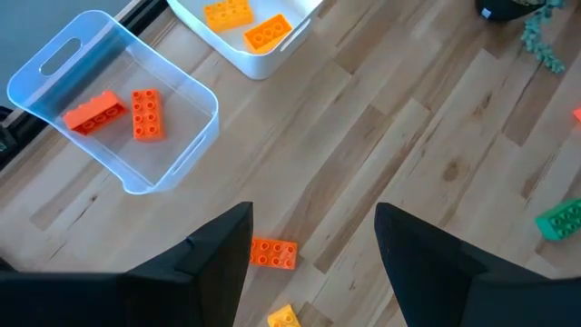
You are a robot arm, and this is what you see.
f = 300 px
how far ahead along the gripper direction is the red-orange brick at (x=273, y=252)
1: 0.111 m
2: 0.201 m
2
Is the red-orange brick at (x=273, y=252) on the left or right of the gripper as seen in the photo?
1: right
2: left
2
Does the robot need to move its hand up or down, as its camera sees things, to point at the red-orange brick at (x=273, y=252)?
1: up
2: down
2
